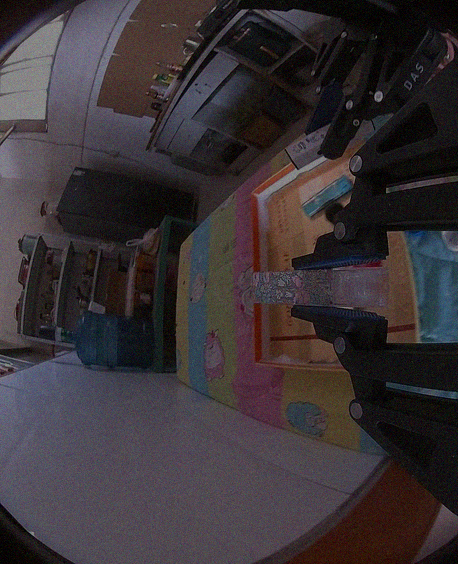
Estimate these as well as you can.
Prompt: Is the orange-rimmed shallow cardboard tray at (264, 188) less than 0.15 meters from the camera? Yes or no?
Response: No.

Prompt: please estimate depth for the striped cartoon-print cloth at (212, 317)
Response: 0.511 meters.

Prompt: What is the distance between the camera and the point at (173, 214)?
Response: 2.091 meters.

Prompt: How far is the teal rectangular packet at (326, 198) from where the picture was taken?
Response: 0.261 meters.

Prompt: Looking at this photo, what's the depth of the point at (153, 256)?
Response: 1.101 meters.

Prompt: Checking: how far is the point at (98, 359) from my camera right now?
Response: 0.789 meters.

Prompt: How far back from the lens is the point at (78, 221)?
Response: 1.577 meters.

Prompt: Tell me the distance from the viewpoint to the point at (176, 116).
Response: 0.972 meters.

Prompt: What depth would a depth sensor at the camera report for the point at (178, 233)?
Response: 2.095 meters.

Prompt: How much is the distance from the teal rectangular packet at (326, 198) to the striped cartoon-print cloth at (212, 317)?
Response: 0.365 meters.

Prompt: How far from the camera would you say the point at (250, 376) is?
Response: 0.358 meters.

